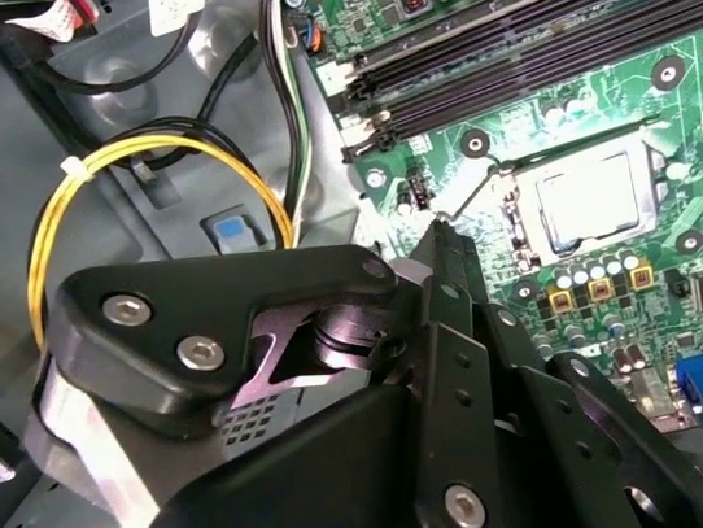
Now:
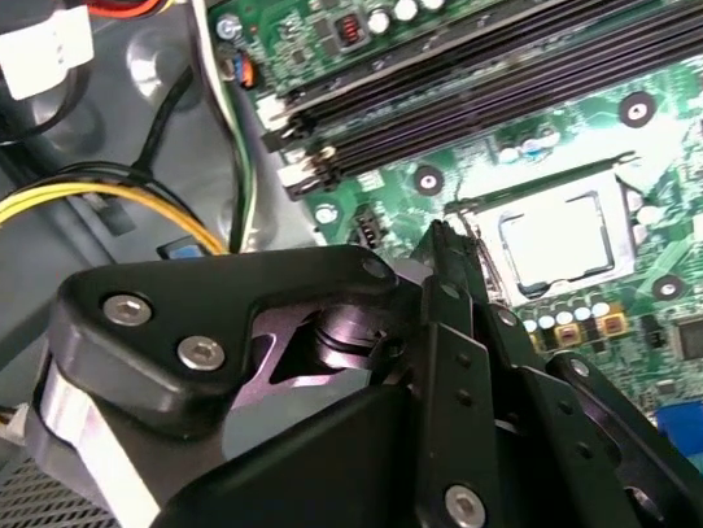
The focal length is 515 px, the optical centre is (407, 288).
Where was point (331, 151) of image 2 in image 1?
[387, 114]
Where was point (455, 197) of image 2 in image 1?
[498, 160]
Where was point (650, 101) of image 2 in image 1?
[680, 65]
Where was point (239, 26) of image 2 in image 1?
out of view
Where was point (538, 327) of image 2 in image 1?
[573, 283]
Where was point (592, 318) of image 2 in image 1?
[621, 273]
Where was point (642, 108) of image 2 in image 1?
[672, 71]
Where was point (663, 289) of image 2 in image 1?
[686, 243]
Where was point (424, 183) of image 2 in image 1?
[471, 146]
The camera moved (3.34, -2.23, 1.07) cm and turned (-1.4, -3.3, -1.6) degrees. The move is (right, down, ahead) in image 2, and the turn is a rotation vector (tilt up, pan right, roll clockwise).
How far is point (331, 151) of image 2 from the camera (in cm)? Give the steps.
In image 1: (387, 114)
Lens distortion: small
Without the rotation = (387, 114) rotated by (1.4, 3.3, 1.6) degrees = (422, 100)
Shift in x = 422 − 331 = 91 px
Pixels from centre = 422 − 407 = 15 px
Depth = (focal length × move right − pixels from centre × move ahead) / shift = (515 × 3.34 − 15 × 1.07) / 91 = (1720.1 − 16.05) / 91 = 1704.05 / 91 = 18.7 cm
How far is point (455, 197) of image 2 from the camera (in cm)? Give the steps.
In image 1: (498, 160)
Lens distortion: small
Without the rotation = (498, 160) rotated by (1.4, 3.3, 1.6) degrees = (533, 148)
Shift in x = 533 − 455 = 78 px
Pixels from centre = 533 − 407 = 126 px
Depth = (focal length × move right − pixels from centre × move ahead) / shift = (515 × 3.34 − 126 × 1.07) / 78 = (1720.1 − 134.82) / 78 = 1585.28 / 78 = 20.3 cm
